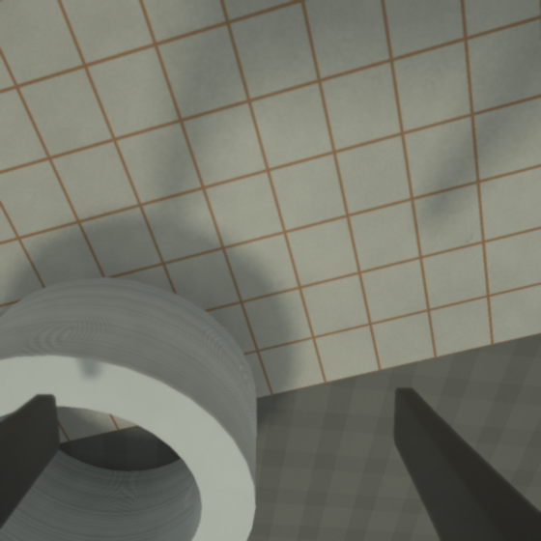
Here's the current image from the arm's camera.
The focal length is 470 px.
From the viewpoint of this photo, pixel (293, 480) is 210 mm away.
The segment joining pixel (261, 469) and pixel (24, 95) has a length of 169 mm.
Of pixel (99, 372) and pixel (261, 469), the one in front from the camera's view is pixel (99, 372).
